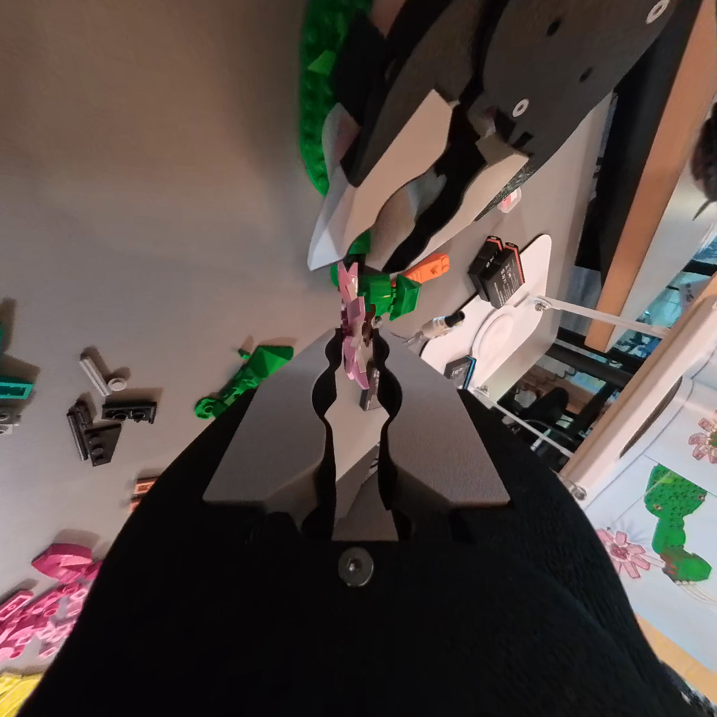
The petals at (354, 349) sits 5.1 inches from the camera.
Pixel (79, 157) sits 4.5 inches from the camera.
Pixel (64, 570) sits 7.2 inches from the camera.
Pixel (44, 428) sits 5.9 inches from the camera.
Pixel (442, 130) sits 4.4 inches from the camera.
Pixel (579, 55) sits 3.9 inches from the camera.
